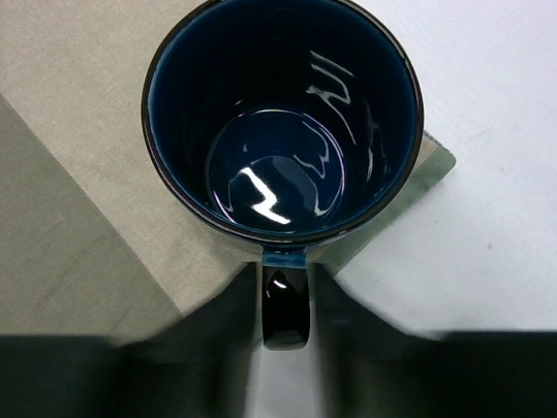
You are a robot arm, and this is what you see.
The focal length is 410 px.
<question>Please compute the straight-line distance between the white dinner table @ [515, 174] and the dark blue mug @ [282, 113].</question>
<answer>13.4 centimeters.</answer>
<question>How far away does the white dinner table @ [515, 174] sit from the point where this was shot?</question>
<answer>21.9 centimeters.</answer>
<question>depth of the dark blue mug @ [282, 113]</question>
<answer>18.6 centimeters.</answer>
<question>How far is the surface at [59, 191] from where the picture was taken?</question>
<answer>19.9 centimeters.</answer>
